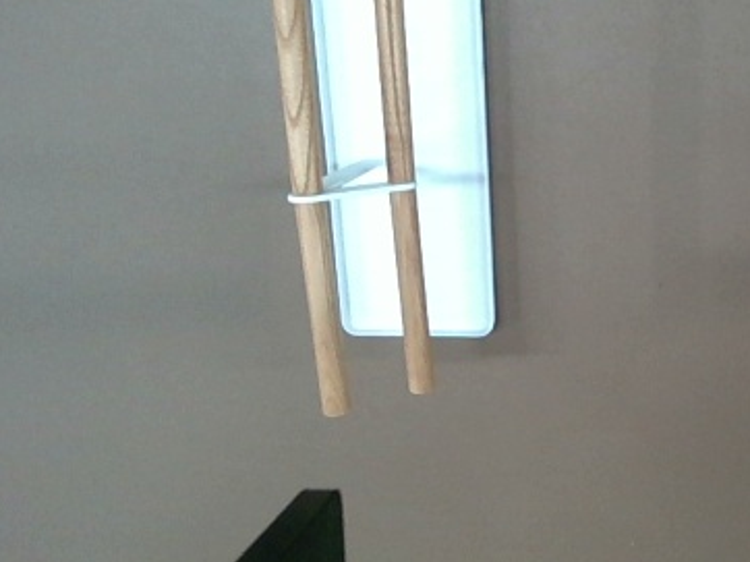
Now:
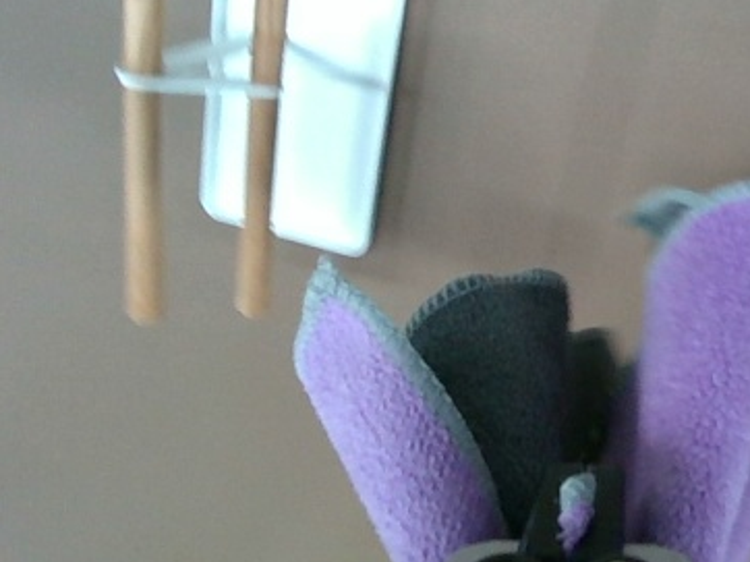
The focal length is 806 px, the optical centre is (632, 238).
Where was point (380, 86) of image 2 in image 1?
[479, 178]
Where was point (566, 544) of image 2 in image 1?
on the gripper
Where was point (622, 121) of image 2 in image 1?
[693, 152]
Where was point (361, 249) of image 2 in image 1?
[489, 329]
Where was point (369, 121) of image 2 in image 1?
[476, 211]
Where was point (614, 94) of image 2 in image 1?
[680, 130]
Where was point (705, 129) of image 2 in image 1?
out of view
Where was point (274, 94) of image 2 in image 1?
[412, 188]
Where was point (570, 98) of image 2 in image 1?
[644, 144]
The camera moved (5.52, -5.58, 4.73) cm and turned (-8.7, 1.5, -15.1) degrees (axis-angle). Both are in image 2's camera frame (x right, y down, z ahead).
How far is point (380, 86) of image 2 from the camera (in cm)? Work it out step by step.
Same point in image 1: (479, 178)
Lens distortion: small
With the camera's turn undone = (479, 178) rotated by (8.7, -1.5, 15.1) degrees = (491, 11)
Disparity in x = 491 - 380 = 111 px
Pixels from centre = 491 - 632 = -141 px
Depth = (focal length * move right - pixels from centre * move ahead) / disparity = (806 * 5.52 - (-141) * 4.73) / 111 = (4449.12 - (-666.93)) / 111 = 5116.05 / 111 = 46.1 cm
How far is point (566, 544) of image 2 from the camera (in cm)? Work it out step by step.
Same point in image 1: it moves with the camera, so can't triangulate
Depth by eye ≈ 13.3 cm
